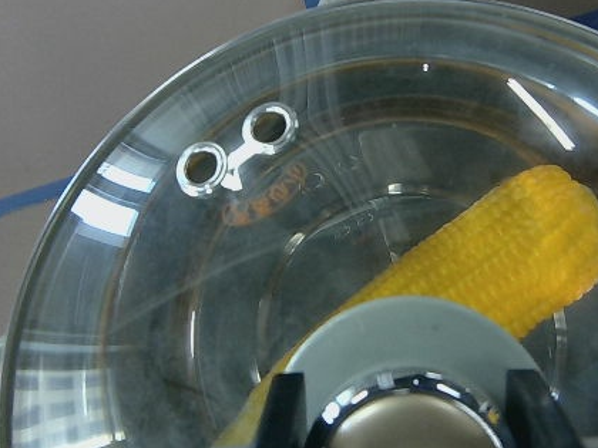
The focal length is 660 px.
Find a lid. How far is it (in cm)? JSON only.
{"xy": [323, 194], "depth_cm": 28.0}
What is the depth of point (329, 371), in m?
0.149
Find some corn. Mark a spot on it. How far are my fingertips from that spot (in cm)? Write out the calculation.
Where the fingertips would meet: at (404, 407), depth ≈ 16.0 cm
Corn: at (521, 251), depth ≈ 23.0 cm
Forward = object depth − fingertip depth = 23.0 − 16.0 = 7.0 cm
Right of the fingertips ≈ 4.6 cm
Down from the fingertips ≈ -2.8 cm
Straight-line distance = √(forward² + right² + down²) = √(7.0² + 4.6² + (-2.8)²) = 8.8 cm
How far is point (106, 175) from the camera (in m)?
0.209
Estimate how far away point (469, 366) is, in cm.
14.7
